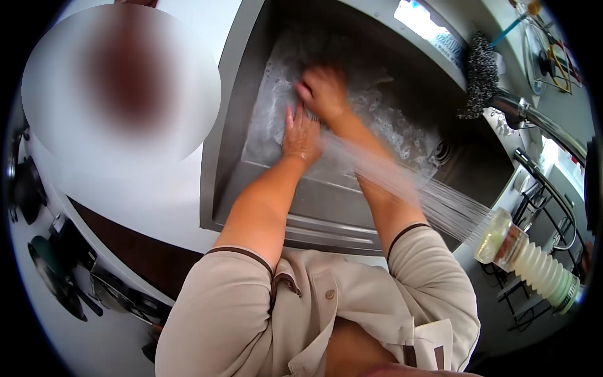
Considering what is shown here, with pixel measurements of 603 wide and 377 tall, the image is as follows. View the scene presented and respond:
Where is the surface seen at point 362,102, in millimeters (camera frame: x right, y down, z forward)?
(135, -198, 412)

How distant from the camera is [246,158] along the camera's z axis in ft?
1.558

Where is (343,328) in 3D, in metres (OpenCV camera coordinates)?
(0.043, 0.156, 0.169)

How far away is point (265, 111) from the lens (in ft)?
1.341

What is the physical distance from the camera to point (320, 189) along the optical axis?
0.507 meters

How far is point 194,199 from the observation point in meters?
0.273

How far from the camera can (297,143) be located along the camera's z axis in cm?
43.3

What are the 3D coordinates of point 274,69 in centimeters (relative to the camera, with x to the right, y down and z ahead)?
(-6.3, -24.5, 35.0)

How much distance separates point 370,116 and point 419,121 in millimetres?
161

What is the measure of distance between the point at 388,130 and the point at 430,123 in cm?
15.4

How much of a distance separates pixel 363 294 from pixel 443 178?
611mm

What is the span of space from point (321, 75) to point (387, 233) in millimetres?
312

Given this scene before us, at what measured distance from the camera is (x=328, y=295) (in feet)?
0.632

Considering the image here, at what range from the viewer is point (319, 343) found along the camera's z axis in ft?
0.416

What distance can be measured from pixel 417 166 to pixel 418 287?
47.3 cm

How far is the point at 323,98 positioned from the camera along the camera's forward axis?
349 millimetres

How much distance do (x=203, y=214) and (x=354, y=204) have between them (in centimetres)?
38.2

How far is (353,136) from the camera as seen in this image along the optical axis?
36.2 centimetres
